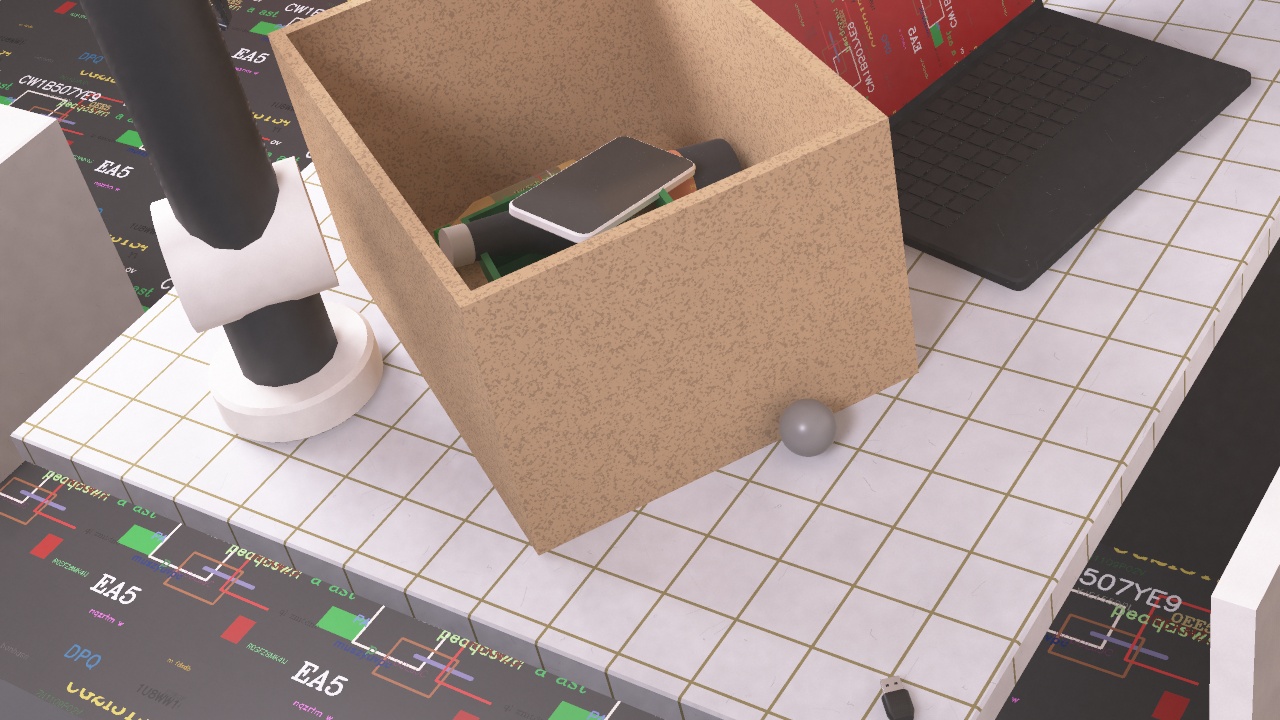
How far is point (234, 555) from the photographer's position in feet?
8.241

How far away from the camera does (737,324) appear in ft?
4.208

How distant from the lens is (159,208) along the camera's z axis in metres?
1.375

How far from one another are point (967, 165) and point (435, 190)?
42.8 cm

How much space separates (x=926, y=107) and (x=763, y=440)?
392 millimetres

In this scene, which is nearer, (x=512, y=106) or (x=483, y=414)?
(x=483, y=414)

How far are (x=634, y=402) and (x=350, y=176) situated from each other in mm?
272

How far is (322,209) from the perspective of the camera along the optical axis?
5.487 ft

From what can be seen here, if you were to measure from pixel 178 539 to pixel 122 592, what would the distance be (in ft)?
0.334

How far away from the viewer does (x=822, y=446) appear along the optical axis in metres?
1.322

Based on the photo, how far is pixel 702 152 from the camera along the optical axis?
4.845 feet

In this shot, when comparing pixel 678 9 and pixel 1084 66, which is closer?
pixel 678 9

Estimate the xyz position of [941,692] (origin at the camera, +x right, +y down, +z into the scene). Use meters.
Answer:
(0.181, 0.199, 1.172)

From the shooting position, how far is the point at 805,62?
51.46 inches

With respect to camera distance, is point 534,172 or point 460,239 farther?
point 534,172

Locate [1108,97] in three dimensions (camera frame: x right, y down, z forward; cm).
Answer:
(37.5, -21.0, 156.8)

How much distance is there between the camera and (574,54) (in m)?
1.583
